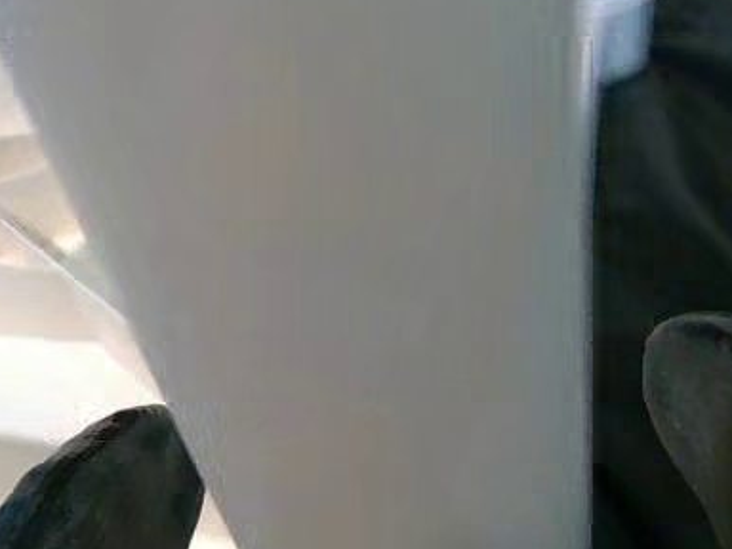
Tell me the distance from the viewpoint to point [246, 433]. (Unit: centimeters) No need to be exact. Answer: 6 cm
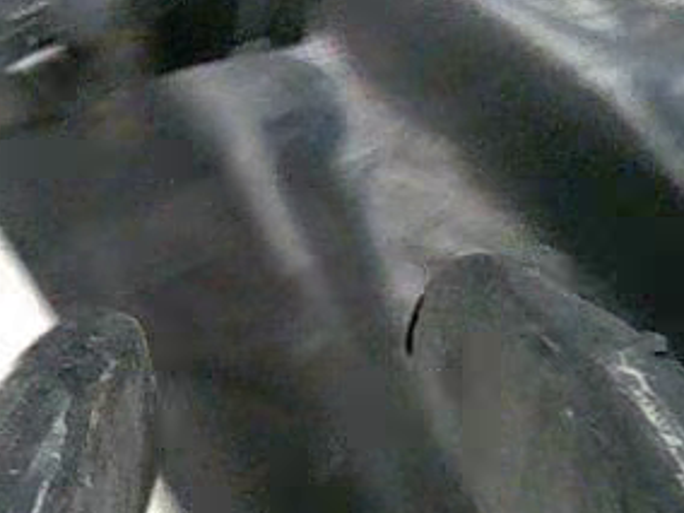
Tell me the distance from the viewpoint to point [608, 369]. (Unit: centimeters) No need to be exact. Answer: 8 cm
